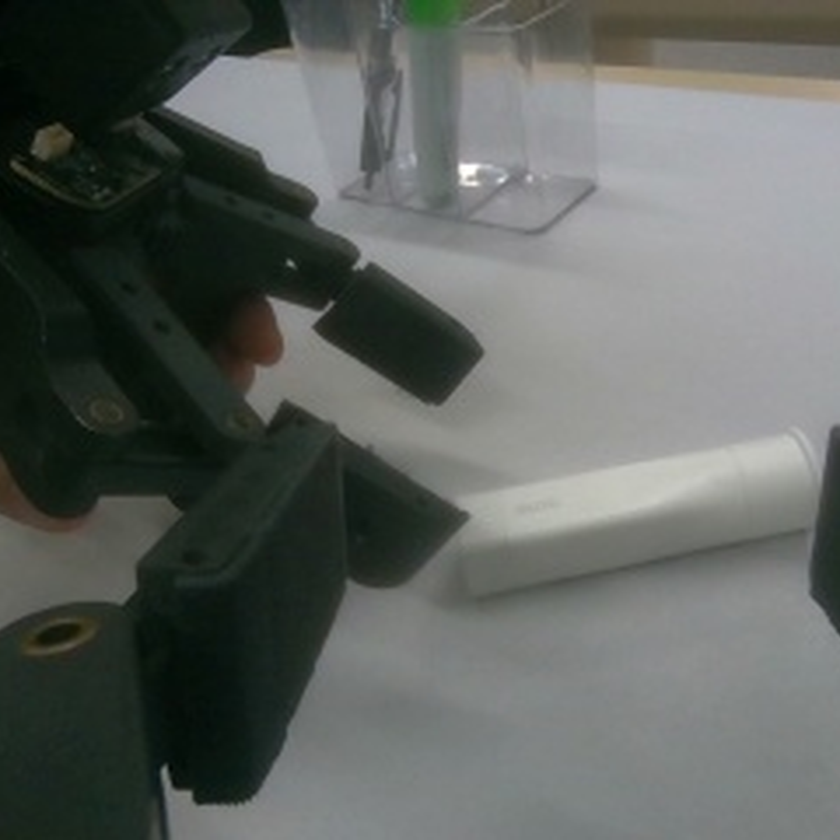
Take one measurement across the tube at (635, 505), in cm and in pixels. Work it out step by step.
Real size ≈ 2.4 cm
Endpoints: (627, 463), (646, 559)
Size in pixels = √((646 - 627)² + (559 - 463)²) = 98 px
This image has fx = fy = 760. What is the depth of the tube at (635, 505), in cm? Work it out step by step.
Distance = focal length · real size / size in pixels = 760 · 2.4 / 98 = 18.6 cm
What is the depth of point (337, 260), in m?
0.197
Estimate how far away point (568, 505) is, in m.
0.185
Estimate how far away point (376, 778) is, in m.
0.163
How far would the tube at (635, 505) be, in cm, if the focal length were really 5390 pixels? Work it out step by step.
Distance = focal length · real size / size in pixels = 5390 · 2.4 / 98 = 132.0 cm
